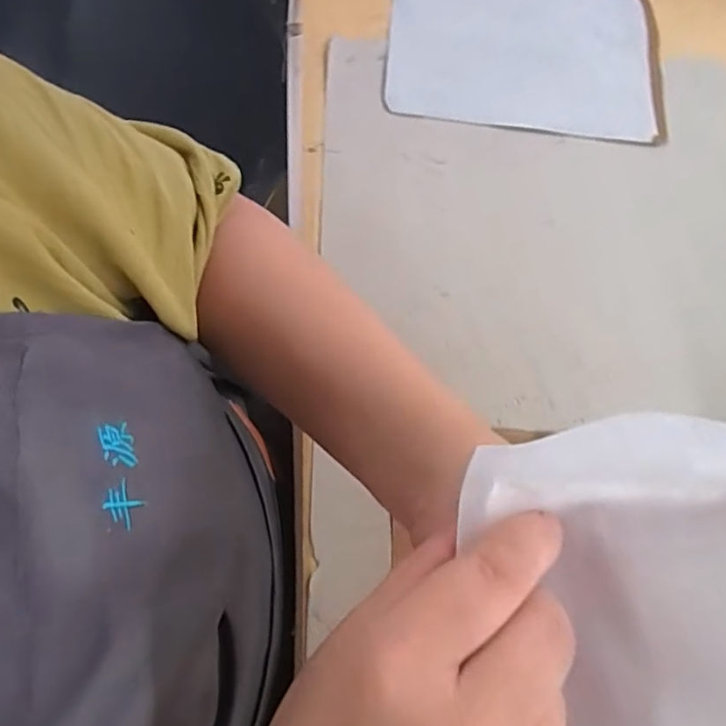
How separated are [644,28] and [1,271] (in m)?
0.582

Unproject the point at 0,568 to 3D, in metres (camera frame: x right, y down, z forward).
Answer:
(-0.103, 0.058, 0.165)

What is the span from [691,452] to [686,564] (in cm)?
3.5

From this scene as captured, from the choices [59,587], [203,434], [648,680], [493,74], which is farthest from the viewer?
[493,74]

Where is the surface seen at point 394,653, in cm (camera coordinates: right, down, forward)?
(0.7, 7.5, 16.3)

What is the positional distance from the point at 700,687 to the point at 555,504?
0.221 ft

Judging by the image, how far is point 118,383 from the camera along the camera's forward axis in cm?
22.1

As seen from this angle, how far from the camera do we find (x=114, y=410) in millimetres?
216

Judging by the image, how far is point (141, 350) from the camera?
241 millimetres

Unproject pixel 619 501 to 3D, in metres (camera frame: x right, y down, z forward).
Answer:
(0.083, 0.045, 0.211)

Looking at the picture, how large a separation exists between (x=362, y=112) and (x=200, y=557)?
0.383 m

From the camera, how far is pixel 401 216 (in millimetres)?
464

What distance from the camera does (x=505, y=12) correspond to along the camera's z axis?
543 mm

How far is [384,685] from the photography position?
15.9cm

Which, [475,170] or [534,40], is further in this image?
[534,40]

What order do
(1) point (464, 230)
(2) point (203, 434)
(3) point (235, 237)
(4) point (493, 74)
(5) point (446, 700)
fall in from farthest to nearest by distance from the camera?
1. (4) point (493, 74)
2. (1) point (464, 230)
3. (3) point (235, 237)
4. (2) point (203, 434)
5. (5) point (446, 700)

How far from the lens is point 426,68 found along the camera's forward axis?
0.512 m

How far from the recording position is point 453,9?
533 millimetres

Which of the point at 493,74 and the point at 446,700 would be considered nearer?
the point at 446,700

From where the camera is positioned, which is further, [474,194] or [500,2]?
[500,2]

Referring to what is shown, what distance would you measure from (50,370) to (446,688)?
0.492ft

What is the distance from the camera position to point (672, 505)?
20.7 centimetres

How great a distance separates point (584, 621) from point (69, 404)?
0.627ft
